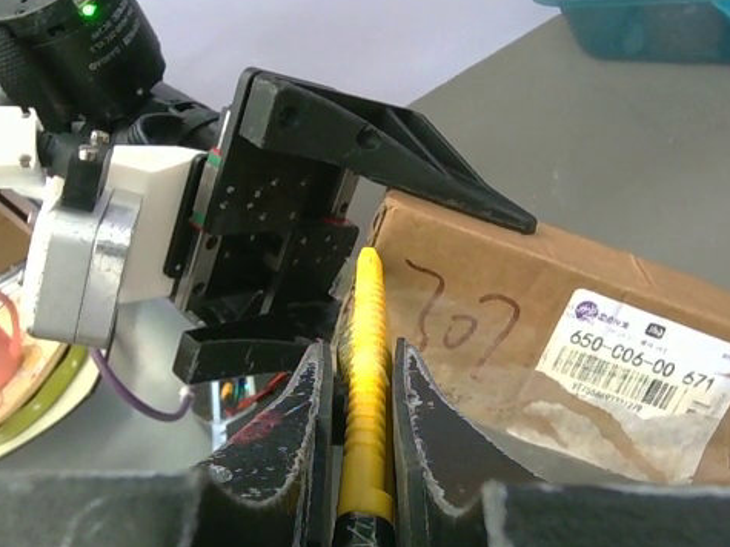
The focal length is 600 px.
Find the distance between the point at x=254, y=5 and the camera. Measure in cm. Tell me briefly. 63.4 cm.
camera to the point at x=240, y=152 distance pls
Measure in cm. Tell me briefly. 21.4 cm from the camera.
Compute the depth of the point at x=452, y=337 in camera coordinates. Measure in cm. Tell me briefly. Maybe 23.9 cm.
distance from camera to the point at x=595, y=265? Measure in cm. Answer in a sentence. The depth is 23.3 cm.
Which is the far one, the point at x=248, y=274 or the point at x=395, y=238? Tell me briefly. The point at x=248, y=274.
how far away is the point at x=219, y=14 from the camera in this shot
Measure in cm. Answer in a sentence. It's about 63.5 cm away.
